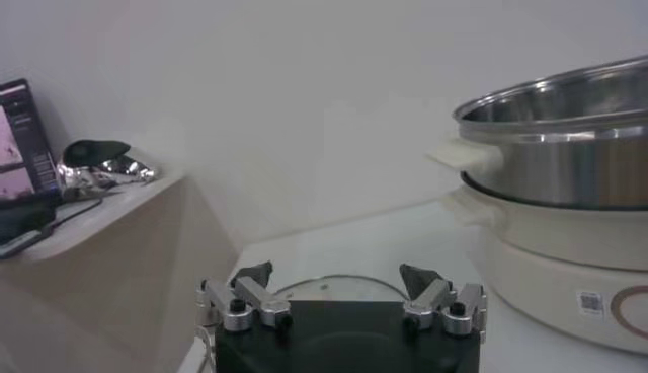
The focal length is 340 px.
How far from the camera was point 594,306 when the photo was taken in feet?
0.930

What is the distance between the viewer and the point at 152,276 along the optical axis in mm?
804

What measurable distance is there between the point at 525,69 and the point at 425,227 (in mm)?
359

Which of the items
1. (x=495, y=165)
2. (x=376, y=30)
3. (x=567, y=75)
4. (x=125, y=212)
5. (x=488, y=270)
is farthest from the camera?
(x=376, y=30)

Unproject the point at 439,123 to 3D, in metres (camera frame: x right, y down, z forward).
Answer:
(0.232, -0.138, 0.668)

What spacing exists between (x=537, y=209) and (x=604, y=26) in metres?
0.561

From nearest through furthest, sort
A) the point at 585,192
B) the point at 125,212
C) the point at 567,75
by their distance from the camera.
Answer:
1. the point at 585,192
2. the point at 567,75
3. the point at 125,212

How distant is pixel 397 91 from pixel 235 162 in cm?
36.4

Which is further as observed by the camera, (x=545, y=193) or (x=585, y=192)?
(x=545, y=193)

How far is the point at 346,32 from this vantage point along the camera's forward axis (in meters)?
0.630

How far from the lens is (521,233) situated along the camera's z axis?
0.314 meters

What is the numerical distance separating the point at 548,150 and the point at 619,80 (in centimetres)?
27.5

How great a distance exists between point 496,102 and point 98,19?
73.3 centimetres

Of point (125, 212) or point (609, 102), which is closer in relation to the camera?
point (609, 102)

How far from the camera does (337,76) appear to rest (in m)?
0.653

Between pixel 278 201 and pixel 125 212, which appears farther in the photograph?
pixel 278 201

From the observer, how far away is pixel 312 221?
29.19 inches

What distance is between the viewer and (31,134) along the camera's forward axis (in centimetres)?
66.9

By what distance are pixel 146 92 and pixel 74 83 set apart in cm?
15.2

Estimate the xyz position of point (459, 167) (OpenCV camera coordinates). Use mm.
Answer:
(128, -23, 315)

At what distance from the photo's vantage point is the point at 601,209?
0.818 ft

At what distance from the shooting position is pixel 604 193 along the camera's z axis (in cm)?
24.8

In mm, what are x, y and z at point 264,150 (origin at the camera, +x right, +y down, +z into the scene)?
(-125, -87, 702)
